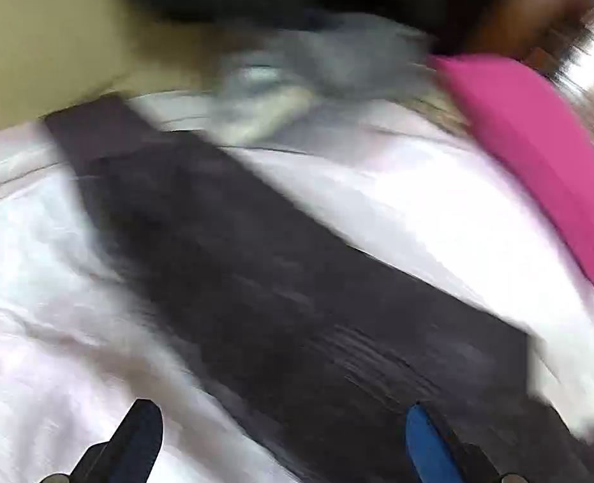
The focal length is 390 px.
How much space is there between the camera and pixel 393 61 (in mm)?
375

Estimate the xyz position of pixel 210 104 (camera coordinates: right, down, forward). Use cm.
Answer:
(-7.8, -12.9, 34.6)

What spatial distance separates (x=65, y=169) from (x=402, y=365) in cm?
24.2

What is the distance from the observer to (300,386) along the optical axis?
0.602 feet

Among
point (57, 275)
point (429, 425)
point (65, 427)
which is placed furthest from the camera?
point (57, 275)

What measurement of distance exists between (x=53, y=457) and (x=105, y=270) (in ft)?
0.336

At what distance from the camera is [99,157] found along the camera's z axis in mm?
233

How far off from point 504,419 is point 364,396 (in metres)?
0.089

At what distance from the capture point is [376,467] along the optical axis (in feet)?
0.526

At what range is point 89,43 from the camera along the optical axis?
283mm

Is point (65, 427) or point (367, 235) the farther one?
point (367, 235)

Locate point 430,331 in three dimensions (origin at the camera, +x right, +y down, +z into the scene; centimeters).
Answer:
(8.1, 5.2, 22.3)

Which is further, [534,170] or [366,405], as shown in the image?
[534,170]

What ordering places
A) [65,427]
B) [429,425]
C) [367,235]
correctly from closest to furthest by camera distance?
1. [429,425]
2. [65,427]
3. [367,235]

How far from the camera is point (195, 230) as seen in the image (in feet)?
0.742

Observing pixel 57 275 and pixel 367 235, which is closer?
pixel 57 275

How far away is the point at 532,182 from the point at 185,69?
40.2cm

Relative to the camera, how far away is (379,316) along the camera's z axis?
22.9 cm

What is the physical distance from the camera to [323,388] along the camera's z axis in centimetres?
18.6

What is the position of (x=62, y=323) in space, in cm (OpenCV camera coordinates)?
(-11.9, 3.8, 17.0)

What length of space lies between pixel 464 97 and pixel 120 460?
468 millimetres

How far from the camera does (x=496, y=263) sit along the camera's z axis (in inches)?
15.30

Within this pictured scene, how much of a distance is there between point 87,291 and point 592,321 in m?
0.575
